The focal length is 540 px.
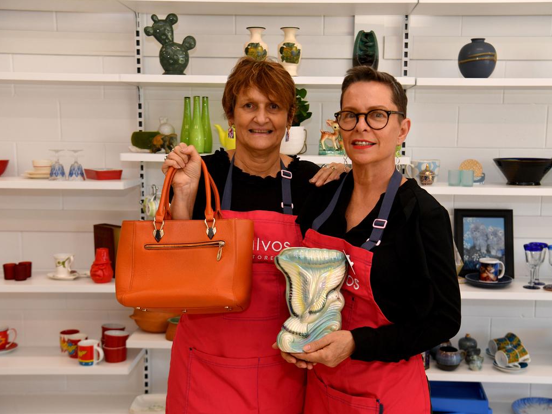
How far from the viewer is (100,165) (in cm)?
267

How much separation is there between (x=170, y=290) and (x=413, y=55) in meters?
1.79

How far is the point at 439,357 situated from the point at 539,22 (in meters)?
1.62

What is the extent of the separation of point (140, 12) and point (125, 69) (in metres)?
0.29

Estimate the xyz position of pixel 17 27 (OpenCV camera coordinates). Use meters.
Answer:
(-1.23, -0.85, 2.58)

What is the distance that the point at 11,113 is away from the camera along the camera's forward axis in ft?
8.68

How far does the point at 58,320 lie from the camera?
277 centimetres

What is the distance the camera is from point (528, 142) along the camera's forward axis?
263 centimetres

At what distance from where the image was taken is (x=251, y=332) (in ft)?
4.92

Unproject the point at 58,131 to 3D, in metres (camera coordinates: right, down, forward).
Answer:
(-1.06, -0.37, 2.65)

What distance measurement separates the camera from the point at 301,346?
1274 mm

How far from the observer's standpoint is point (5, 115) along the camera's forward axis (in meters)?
2.65

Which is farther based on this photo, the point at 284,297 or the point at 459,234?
the point at 459,234

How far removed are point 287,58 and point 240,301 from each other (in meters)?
1.26

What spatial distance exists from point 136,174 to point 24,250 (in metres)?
0.69

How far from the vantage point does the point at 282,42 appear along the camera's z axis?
2318 millimetres

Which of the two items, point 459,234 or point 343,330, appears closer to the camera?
point 343,330

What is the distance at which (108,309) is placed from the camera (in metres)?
2.77

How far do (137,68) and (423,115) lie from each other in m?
1.37

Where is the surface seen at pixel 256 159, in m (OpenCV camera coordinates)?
(-0.06, -0.14, 1.56)

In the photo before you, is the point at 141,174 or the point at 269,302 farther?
the point at 141,174
